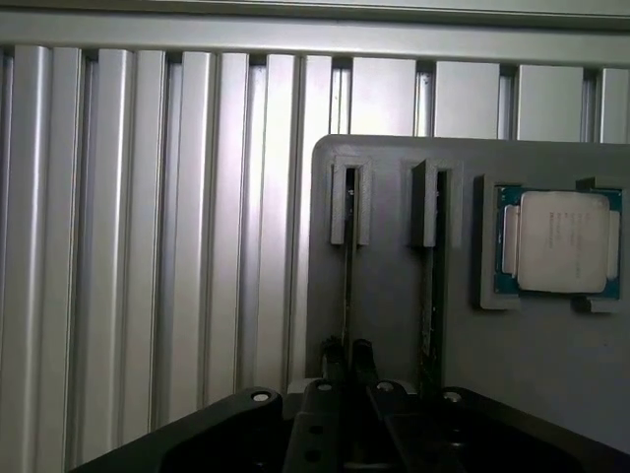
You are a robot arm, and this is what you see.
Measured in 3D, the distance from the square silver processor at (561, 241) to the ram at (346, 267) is 3.5 inches.
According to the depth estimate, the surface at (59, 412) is 7.1 inches from the camera.
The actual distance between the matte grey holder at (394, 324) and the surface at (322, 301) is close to 1.3 inches.
